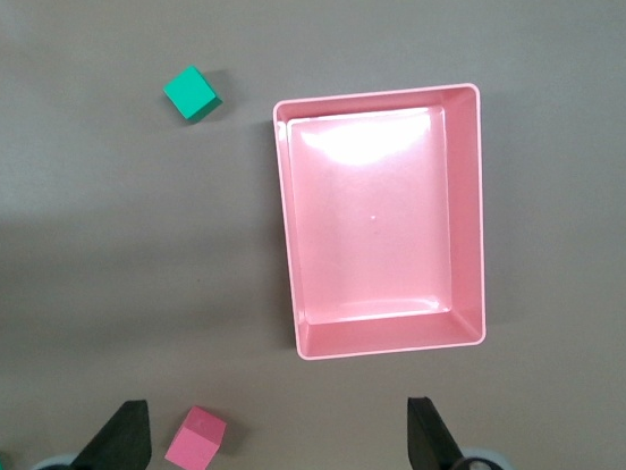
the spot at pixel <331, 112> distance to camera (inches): 23.2
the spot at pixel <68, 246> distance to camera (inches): 24.9
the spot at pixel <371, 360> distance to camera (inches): 26.2
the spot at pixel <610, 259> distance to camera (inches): 25.3
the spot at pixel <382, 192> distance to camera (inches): 24.6
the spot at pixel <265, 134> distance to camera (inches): 24.0
